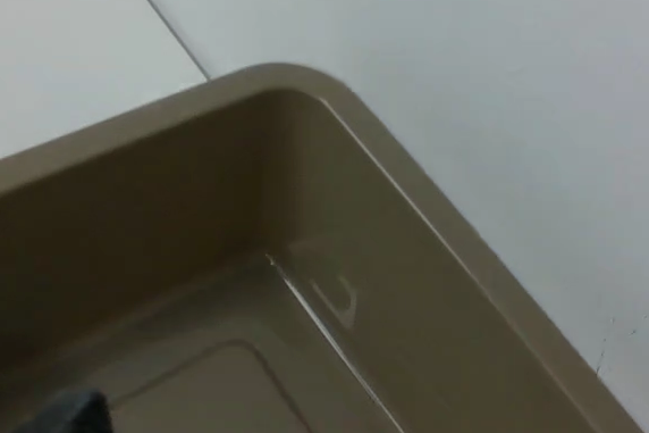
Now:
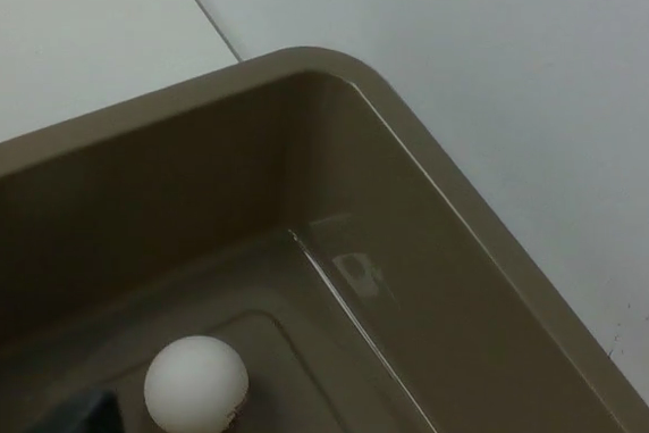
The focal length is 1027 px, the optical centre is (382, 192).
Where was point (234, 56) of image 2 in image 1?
[201, 72]
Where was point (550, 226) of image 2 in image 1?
[531, 241]
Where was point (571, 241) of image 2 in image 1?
[552, 255]
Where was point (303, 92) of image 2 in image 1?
[274, 111]
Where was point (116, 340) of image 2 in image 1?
[90, 376]
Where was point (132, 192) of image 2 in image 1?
[99, 223]
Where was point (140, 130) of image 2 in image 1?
[104, 159]
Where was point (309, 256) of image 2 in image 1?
[287, 281]
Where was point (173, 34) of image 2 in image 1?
[141, 58]
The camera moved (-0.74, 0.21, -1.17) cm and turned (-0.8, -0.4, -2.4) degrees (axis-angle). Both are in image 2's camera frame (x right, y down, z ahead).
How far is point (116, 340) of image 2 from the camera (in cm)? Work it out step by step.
Match in image 1: (90, 376)
Lens distortion: small
Corrected for the turn = (90, 376) rotated by (0.8, 0.4, 2.4) degrees = (91, 349)
Shift in x = 91 - 116 = -25 px
Pixels from centre = 91 - 382 = -291 px
Depth = (focal length × move right - pixels from centre × move ahead) / shift = (1027 × (-0.74) - (-291) × (-1.17)) / (-25) = (-759.98 - 340.47) / (-25) = -1100.45 / (-25) = 44.0 cm
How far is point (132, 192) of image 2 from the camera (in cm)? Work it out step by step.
Match in image 1: (99, 223)
Lens distortion: small
Corrected for the turn = (99, 223) rotated by (0.8, 0.4, 2.4) degrees = (106, 197)
Shift in x = 106 - 132 = -26 px
Pixels from centre = 106 - 382 = -276 px
Depth = (focal length × move right - pixels from centre × move ahead) / shift = (1027 × (-0.74) - (-276) × (-1.17)) / (-26) = (-759.98 - 322.92) / (-26) = -1082.9 / (-26) = 41.7 cm
